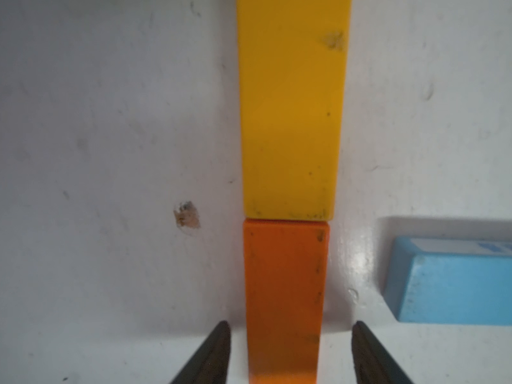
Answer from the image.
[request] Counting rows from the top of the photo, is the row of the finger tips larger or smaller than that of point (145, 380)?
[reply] smaller
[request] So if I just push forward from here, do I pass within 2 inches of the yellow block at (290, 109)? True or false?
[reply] false
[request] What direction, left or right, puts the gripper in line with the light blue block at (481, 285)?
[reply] right
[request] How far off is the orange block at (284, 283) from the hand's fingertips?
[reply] 3.3 centimetres
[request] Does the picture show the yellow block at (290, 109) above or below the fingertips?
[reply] above
